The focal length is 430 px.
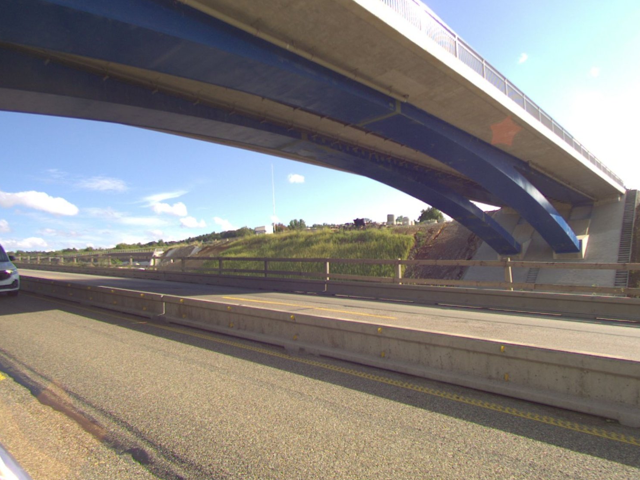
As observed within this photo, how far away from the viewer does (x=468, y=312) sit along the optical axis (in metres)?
10.6

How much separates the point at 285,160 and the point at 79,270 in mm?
18558

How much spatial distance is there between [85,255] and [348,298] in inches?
1049

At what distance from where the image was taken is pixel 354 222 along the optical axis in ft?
218

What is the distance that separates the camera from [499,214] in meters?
50.1

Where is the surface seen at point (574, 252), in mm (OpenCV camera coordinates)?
(22554, 1067, 37371)

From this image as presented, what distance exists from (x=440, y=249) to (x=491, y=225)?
43.6 ft

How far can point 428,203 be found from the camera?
31.5 metres

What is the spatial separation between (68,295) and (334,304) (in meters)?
7.46

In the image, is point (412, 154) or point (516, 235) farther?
point (516, 235)

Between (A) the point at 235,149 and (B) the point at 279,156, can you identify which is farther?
(B) the point at 279,156

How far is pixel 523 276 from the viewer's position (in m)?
38.4

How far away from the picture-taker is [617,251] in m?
36.1

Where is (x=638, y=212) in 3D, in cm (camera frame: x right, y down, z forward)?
(3002, -254, 3943)

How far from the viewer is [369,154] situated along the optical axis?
930 inches

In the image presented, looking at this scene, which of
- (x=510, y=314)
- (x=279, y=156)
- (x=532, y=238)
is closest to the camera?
(x=510, y=314)

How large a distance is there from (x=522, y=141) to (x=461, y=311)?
1570 cm

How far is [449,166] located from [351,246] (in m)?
31.9

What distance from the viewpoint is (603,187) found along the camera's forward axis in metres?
38.4

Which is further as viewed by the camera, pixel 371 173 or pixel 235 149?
pixel 371 173

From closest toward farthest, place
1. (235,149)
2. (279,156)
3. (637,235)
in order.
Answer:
(235,149)
(279,156)
(637,235)

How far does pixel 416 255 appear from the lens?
50245mm

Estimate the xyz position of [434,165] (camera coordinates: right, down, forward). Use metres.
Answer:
(7.44, -4.63, 27.48)
